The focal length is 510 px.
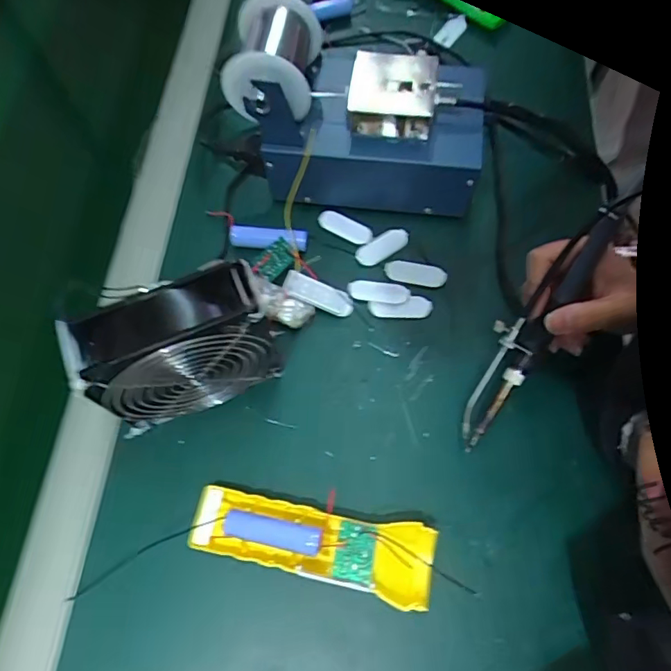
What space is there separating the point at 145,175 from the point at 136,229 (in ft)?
0.191

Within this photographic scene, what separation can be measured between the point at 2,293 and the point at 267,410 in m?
0.367

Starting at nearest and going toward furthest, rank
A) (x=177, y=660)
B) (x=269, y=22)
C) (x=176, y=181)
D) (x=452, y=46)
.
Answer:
(x=177, y=660), (x=269, y=22), (x=176, y=181), (x=452, y=46)

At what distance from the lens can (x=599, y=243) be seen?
0.326 meters

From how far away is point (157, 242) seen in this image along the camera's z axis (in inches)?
20.16

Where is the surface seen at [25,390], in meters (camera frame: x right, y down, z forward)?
(-0.388, 0.069, 0.641)

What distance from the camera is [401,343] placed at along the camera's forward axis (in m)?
0.419

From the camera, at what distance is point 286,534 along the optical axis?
34.2 centimetres

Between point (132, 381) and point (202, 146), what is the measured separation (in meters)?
0.242

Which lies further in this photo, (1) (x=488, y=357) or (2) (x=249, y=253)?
(2) (x=249, y=253)

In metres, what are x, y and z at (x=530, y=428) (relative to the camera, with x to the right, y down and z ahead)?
(0.144, 0.068, 0.377)

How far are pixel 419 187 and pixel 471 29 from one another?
231 mm

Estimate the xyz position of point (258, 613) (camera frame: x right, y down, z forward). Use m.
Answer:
(-0.053, 0.190, 0.351)

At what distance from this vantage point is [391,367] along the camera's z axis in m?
0.413

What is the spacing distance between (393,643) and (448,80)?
1.375ft

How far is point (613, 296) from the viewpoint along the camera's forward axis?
0.334m

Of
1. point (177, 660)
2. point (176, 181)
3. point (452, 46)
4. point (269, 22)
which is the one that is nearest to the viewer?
point (177, 660)

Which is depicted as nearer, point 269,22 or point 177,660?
point 177,660

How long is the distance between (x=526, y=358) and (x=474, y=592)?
6.43 inches

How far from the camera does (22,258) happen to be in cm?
53.5

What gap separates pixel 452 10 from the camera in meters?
0.533

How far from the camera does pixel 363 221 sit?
18.12 inches

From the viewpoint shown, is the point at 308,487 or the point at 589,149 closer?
the point at 308,487
